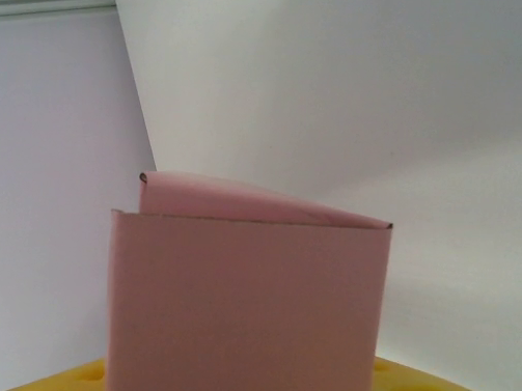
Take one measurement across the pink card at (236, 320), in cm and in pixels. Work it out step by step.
Actual size: about 4.2 cm
Edge pixels: (109, 316), (377, 325)
Size in pixels = sqrt((377 - 109)^2 + (325 - 316)^2) = 268 px
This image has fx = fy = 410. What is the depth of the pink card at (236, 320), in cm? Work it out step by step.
Distance from the camera = focal length * actual size / size in pixels = 410 * 4.2 / 268 = 6.4 cm
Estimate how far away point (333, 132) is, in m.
0.238
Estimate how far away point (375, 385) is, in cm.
7.2
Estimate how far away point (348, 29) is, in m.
0.206
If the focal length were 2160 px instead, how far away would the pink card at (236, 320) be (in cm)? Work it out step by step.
Distance from the camera = focal length * actual size / size in pixels = 2160 * 4.2 / 268 = 33.9 cm
